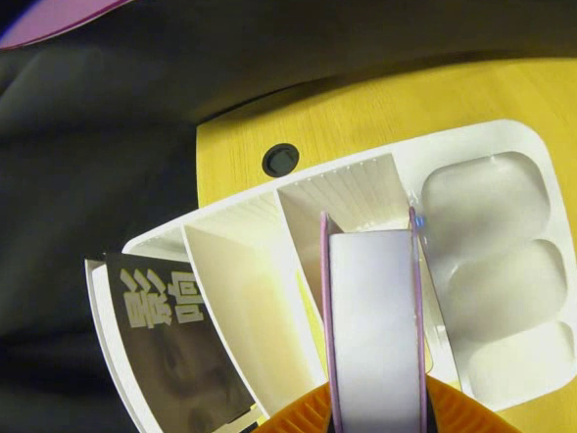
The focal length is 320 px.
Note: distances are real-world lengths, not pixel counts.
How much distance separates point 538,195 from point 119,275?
0.950ft

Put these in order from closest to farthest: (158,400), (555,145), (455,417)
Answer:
(455,417) → (158,400) → (555,145)

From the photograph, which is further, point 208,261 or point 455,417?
point 208,261

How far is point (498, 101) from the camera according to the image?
0.332 meters

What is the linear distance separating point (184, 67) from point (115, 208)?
27.0 cm

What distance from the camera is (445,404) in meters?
0.088

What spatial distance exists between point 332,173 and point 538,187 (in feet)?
0.469

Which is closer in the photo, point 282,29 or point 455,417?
point 455,417

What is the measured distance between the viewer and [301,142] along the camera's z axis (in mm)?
427

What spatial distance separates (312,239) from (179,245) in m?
0.121

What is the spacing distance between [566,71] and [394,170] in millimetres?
416

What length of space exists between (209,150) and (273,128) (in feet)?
0.361

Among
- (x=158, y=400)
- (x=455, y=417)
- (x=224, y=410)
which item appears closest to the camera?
(x=455, y=417)

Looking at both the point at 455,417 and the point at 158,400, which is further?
the point at 158,400

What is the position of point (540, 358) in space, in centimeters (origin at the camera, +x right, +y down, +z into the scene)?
(16.6, 11.0, 14.1)

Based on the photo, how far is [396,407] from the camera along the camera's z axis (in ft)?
0.277

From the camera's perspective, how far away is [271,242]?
0.340 m

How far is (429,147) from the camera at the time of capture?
0.188 metres

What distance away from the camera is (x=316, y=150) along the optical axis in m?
0.415

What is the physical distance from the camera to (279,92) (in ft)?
1.520

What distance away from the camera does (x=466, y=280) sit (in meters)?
0.173

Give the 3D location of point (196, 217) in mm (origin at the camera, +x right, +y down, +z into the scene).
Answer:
(-74, 0, 242)

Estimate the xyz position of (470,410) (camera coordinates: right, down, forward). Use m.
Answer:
(0.061, 0.080, 0.078)
